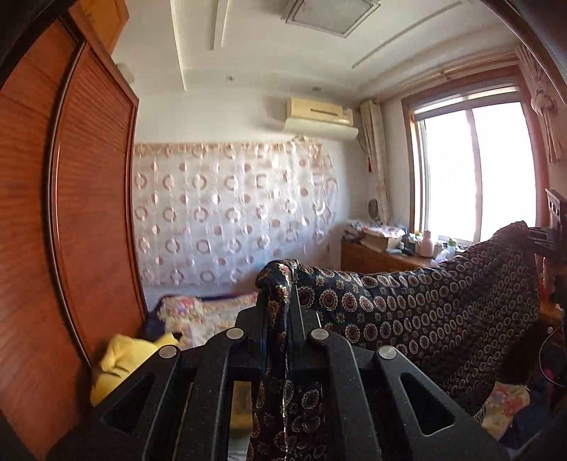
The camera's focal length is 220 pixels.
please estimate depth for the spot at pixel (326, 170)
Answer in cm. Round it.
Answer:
I'd say 230 cm.
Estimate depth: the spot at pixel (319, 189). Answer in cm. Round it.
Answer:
Roughly 230 cm from the viewpoint.
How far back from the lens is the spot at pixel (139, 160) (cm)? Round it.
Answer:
171 cm or so.
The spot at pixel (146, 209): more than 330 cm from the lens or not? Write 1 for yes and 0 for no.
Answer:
0
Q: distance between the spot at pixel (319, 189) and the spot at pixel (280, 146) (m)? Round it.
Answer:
It comes to 0.63 m.
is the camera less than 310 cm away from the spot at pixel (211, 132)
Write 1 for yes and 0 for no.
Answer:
1
